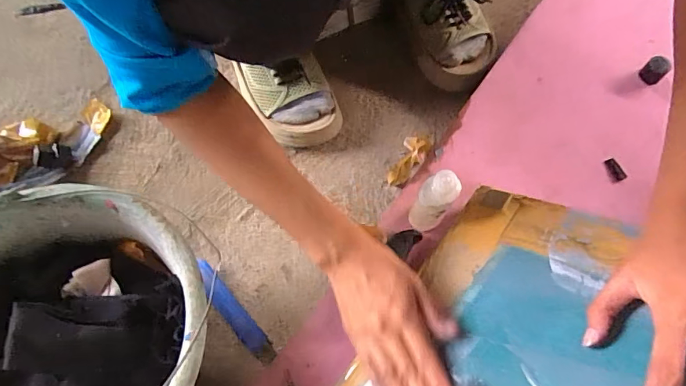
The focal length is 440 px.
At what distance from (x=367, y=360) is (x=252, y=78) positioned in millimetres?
357

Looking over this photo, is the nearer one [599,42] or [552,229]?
[552,229]

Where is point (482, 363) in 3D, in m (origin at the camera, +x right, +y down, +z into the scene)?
(0.107, 0.131, 0.342)

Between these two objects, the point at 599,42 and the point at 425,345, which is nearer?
the point at 425,345

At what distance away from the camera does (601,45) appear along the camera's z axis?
22.20 inches

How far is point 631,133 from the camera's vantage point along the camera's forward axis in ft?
1.670

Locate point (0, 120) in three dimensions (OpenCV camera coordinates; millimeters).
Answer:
(-455, -97, 580)

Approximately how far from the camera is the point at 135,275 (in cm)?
41.1

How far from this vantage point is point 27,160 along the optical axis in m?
0.544

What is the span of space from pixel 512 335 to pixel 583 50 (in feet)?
1.311

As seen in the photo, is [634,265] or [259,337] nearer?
[634,265]

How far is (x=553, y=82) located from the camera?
0.549m

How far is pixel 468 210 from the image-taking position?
446mm

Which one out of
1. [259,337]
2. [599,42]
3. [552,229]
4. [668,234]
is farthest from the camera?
[599,42]

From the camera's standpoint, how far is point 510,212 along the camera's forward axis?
16.49 inches

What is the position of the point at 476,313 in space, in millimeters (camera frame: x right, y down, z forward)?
(111, 100, 371)

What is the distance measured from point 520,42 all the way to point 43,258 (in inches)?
22.91

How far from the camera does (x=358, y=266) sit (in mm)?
376

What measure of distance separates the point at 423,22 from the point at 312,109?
0.628 feet

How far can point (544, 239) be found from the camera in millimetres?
386

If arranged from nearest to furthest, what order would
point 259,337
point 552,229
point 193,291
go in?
1. point 193,291
2. point 552,229
3. point 259,337

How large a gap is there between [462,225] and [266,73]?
0.296 meters

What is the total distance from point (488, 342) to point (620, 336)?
0.089 m
